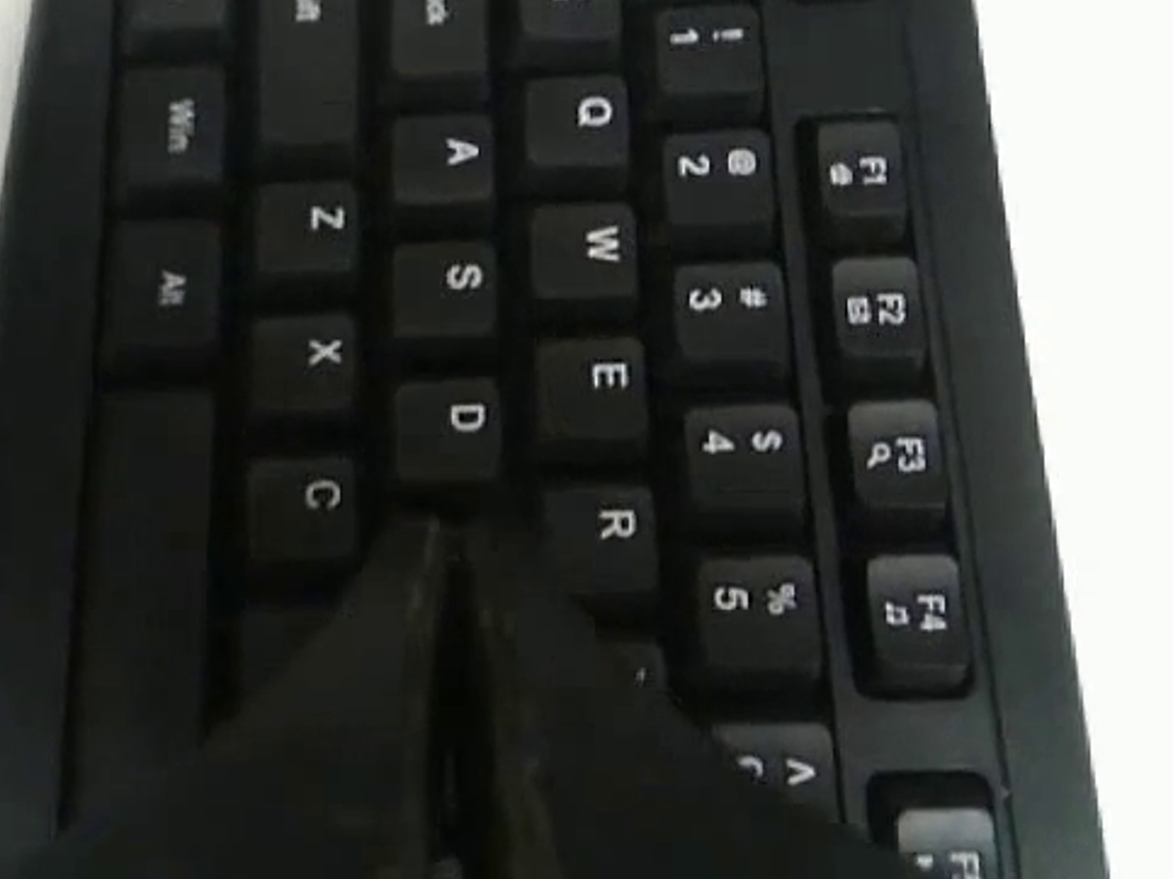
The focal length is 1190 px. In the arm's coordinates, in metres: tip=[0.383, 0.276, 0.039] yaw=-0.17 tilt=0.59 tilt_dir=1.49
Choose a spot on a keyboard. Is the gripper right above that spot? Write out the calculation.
Keyboard: pixel (567, 195)
Where the gripper would land: (459, 653)
Gap right in the picture ≈ 0.014 m
Gap up in the picture ≈ 0.061 m
Picture right, in the arm's axes = (cos(yaw), sin(yaw)) = (cos(-0.17), sin(-0.17)) = (0.986, -0.169)
Picture up, in the arm's axes = (-sin(yaw), cos(yaw)) = (0.169, 0.986)
Move = gap right · picture right + gap up · picture up = 0.014 · (0.986, -0.169) + 0.061 · (0.169, 0.986) = (0.024, 0.058) m
New position = tip + move = (0.383, 0.276) + (0.024, 0.058) = (0.407, 0.334) m
Length of the move = √(0.024² + 0.058²) = 0.063 m
Lined up (within 0.02 m)? 0.063 ≥ 0.02, so no
